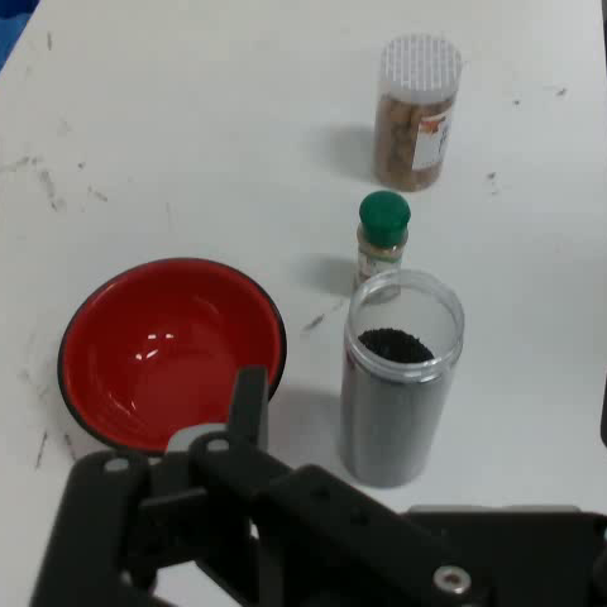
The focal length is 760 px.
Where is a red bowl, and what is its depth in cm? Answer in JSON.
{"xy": [156, 347], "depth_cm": 58.6}
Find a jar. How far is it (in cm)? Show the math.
Position in the image: (420, 63)
Edge pixels: (411, 189), (423, 34)
Apparent size = √((423 - 411)² + (189 - 34)²) = 155 px
True size ≈ 12.9 cm
Distance from the camera = focal length × true size / apparent size = 760 × 12.9 / 155 = 63.3 cm
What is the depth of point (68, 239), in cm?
65.6
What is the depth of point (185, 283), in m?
0.57
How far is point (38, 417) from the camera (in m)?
0.57
